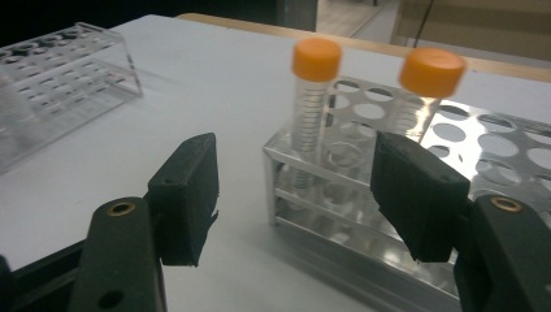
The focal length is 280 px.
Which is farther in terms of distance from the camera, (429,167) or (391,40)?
(391,40)

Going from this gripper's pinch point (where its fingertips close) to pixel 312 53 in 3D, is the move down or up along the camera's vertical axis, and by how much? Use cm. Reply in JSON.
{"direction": "up", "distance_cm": 4.8}

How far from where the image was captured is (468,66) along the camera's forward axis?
1.391 ft

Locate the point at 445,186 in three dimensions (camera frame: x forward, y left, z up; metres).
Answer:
(0.070, -0.042, -0.008)

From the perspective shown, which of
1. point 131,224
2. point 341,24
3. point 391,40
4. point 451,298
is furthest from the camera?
point 341,24

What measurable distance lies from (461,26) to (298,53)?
59.40 inches

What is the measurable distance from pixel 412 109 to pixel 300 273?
119 mm

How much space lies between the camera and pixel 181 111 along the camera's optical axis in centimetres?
31.6

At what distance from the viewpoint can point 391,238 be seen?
138 millimetres

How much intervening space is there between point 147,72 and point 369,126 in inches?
13.23

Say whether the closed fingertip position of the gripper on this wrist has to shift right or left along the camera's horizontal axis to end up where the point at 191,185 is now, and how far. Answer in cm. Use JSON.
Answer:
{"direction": "left", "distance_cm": 3.1}

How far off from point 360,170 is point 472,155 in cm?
6.1

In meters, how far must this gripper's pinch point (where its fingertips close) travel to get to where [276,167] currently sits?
0.051

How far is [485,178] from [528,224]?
86 mm

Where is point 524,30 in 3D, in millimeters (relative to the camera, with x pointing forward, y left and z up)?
(1155, -1024, 515)

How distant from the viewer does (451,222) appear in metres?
0.073

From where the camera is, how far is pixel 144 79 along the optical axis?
0.374 m

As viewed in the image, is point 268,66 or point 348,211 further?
point 268,66

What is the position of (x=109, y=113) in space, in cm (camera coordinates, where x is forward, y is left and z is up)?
(31.3, 18.4, 4.7)

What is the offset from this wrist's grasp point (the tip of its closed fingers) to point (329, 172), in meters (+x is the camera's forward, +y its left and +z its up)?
(0.030, -0.018, -0.002)

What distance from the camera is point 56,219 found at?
0.691ft

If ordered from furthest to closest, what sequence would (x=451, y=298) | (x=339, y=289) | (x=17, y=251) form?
1. (x=17, y=251)
2. (x=339, y=289)
3. (x=451, y=298)

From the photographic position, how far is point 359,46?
0.496 metres

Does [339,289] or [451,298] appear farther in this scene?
[339,289]

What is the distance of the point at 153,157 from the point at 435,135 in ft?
0.741

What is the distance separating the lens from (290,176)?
0.161m

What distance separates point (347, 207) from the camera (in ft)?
0.500
